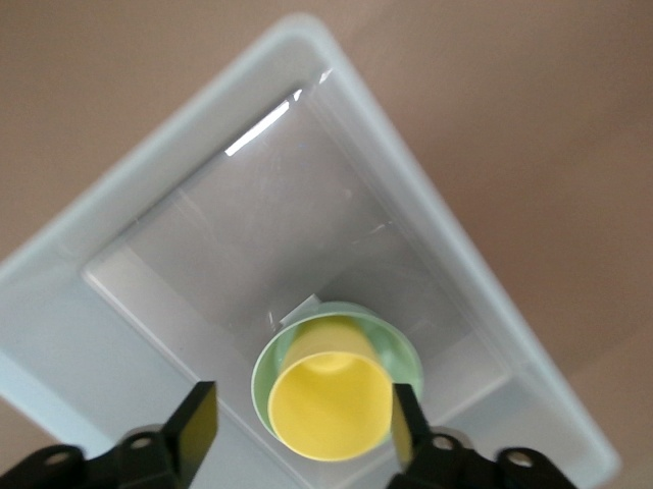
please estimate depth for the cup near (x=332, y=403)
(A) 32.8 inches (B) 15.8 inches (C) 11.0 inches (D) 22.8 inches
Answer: (C) 11.0 inches
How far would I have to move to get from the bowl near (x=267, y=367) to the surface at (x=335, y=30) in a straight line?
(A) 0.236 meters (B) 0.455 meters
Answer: (A) 0.236 meters
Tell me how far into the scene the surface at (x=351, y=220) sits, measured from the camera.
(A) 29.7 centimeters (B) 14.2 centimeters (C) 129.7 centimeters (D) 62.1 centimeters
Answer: (A) 29.7 centimeters
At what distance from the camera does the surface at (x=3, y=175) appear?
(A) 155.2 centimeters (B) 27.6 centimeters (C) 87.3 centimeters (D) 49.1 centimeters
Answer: (B) 27.6 centimeters
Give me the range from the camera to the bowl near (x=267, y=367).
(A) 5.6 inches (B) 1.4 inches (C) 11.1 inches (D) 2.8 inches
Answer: (C) 11.1 inches
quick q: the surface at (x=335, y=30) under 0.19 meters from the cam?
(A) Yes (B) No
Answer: (B) No
